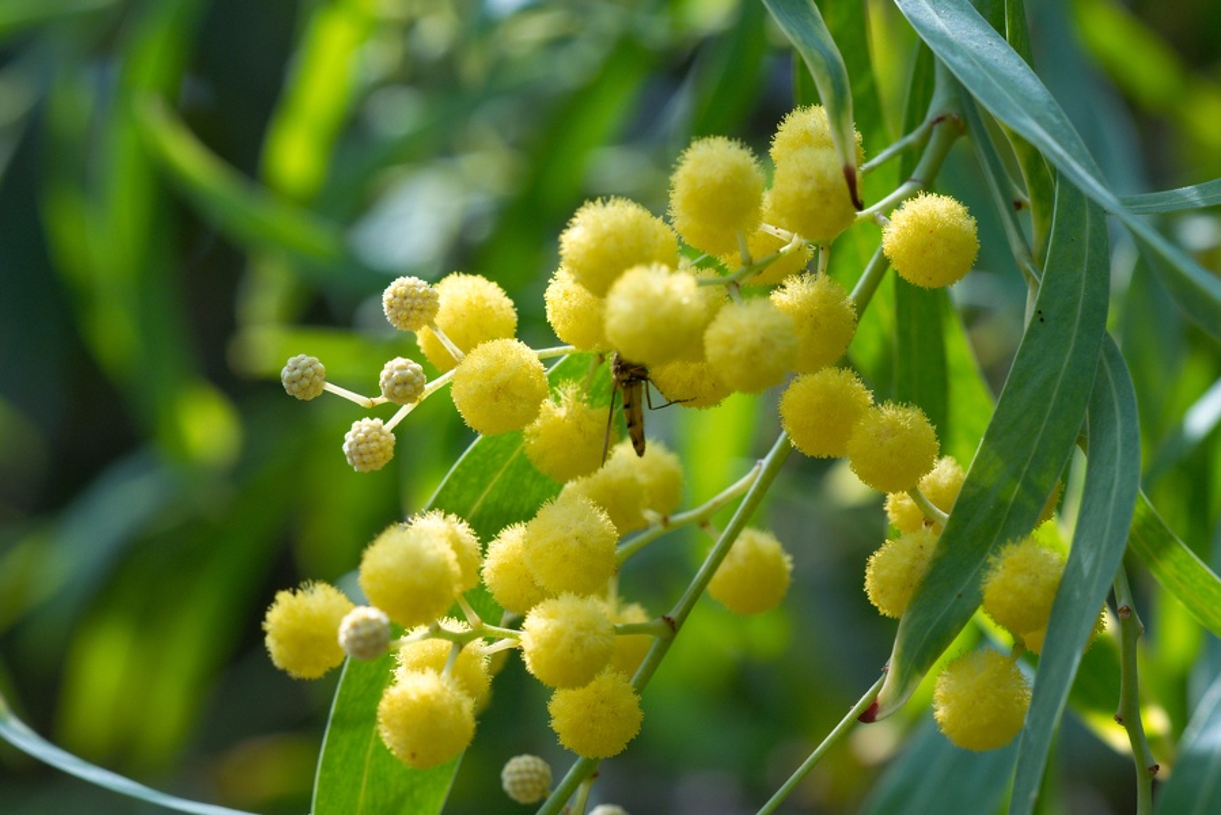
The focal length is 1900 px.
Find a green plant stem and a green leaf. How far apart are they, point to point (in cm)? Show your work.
Green plant stem: pixel (687, 516), depth ≈ 16.4 cm
Green leaf: pixel (1015, 440), depth ≈ 14.7 cm
Offset in the image plane ≈ 2.6 cm
Depth offset = 16.4 - 14.7 = 1.7 cm
Total distance = sqrt(offset in the image plane^2 + depth offset^2) = sqrt(2.6^2 + 1.7^2) = 3.1 cm
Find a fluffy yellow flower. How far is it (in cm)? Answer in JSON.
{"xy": [306, 629], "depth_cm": 14.7}
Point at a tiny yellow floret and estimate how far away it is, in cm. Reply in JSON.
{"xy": [716, 193], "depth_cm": 14.3}
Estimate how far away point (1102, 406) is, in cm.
15.2
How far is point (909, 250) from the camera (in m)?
0.148
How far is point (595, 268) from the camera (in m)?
0.143
